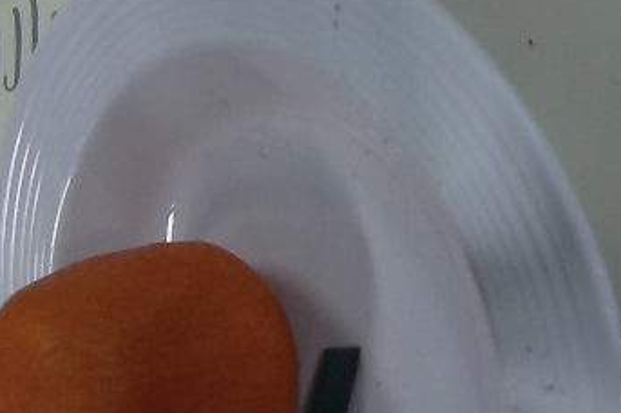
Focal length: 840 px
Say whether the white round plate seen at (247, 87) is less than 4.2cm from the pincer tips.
No
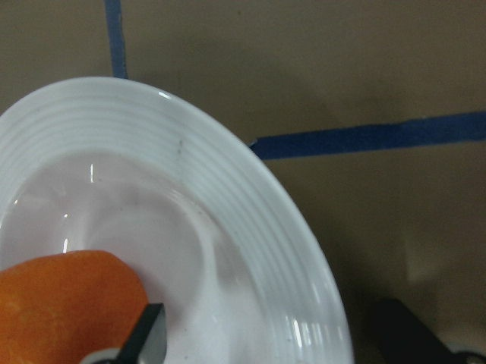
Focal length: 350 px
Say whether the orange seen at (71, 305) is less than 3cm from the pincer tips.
No
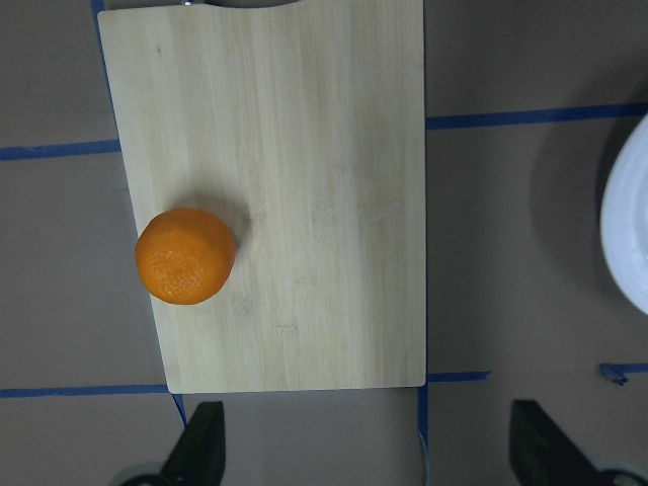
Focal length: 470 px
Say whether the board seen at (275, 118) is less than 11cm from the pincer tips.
No
